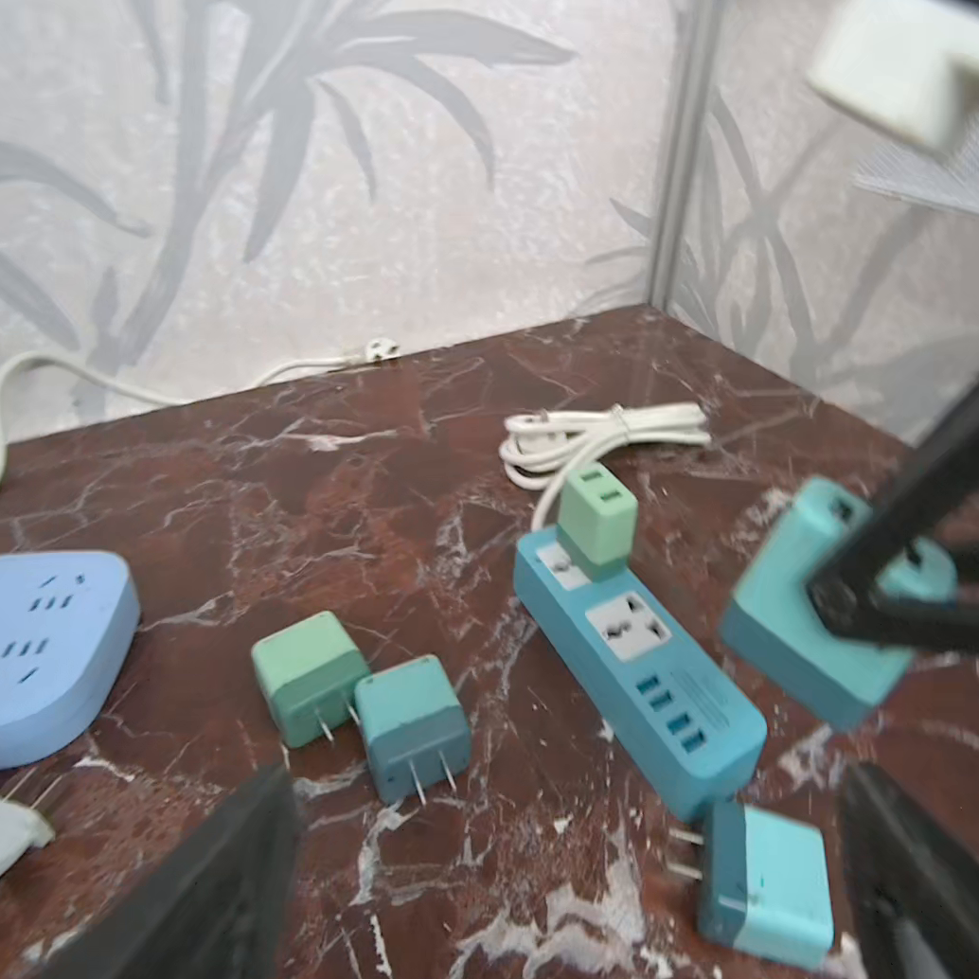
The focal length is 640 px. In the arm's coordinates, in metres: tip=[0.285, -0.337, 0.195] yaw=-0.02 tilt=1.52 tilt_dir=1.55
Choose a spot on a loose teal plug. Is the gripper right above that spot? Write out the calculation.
Loose teal plug: at (768, 885)
Going straight down, the gripper lands: below the image
Error right in the image ≈ 0.099 m
Error up in the image ≈ 0.071 m
Image right, in the arm's axes = (cos(yaw), sin(yaw)) = (cos(-0.02), sin(-0.02)) = (1.000, -0.020)
Image up, in the arm's axes = (-sin(yaw), cos(yaw)) = (0.020, 1.000)
Move = error right * image right + error up * image up = 0.099 * (1.000, -0.020) + 0.071 * (0.020, 1.000) = (0.100, 0.069) m
Target = tip + move = (0.285, -0.337) + (0.100, 0.069) = (0.385, -0.268) m
Distance to move = sqrt(0.100^2 + 0.069^2) = 0.121 m
Lined up (within 0.02 m)? 0.121 >= 0.02, so no
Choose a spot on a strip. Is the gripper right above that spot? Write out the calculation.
Strip: at (644, 668)
Going straight down, the gripper lands: below the image
Error right in the image ≈ 0.061 m
Error up in the image ≈ 0.158 m
Image right, in the arm's axes = (cos(yaw), sin(yaw)) = (cos(-0.02), sin(-0.02)) = (1.000, -0.020)
Image up, in the arm's axes = (-sin(yaw), cos(yaw)) = (0.020, 1.000)
Move = error right * image right + error up * image up = 0.061 * (1.000, -0.020) + 0.158 * (0.020, 1.000) = (0.064, 0.157) m
Target = tip + move = (0.285, -0.337) + (0.064, 0.157) = (0.349, -0.180) m
Distance to move = sqrt(0.064^2 + 0.157^2) = 0.170 m
Lined up (within 0.02 m)? 0.170 >= 0.02, so no
